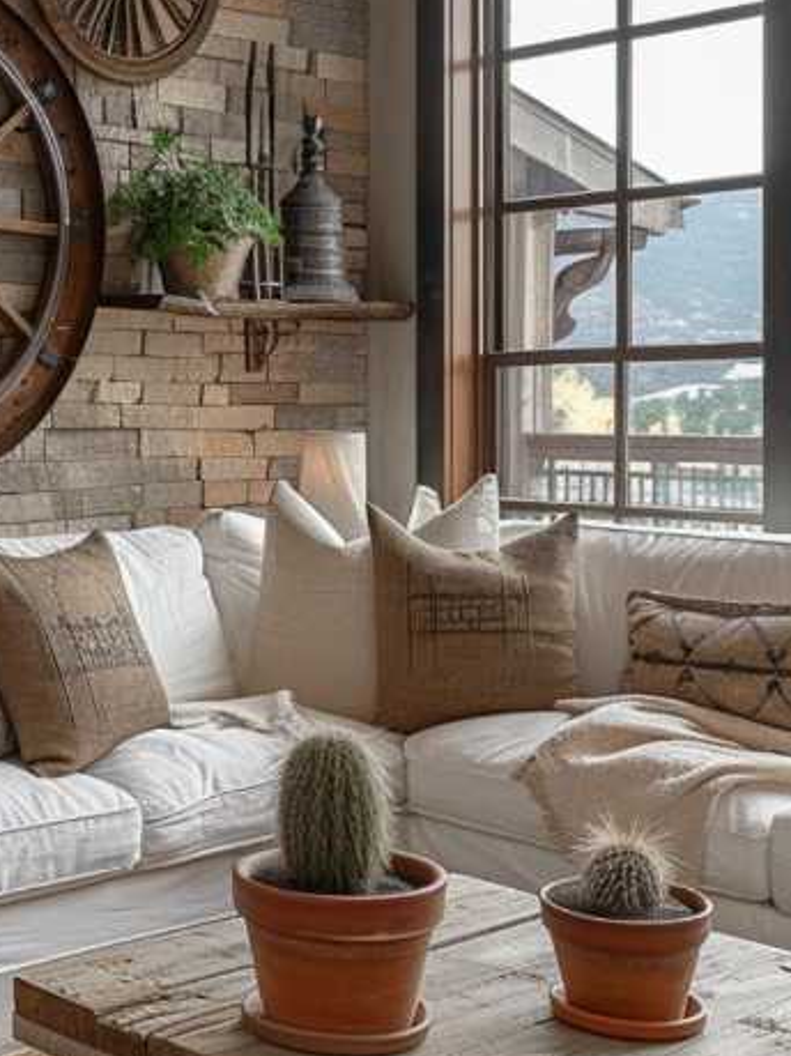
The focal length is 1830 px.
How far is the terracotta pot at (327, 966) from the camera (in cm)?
213.3
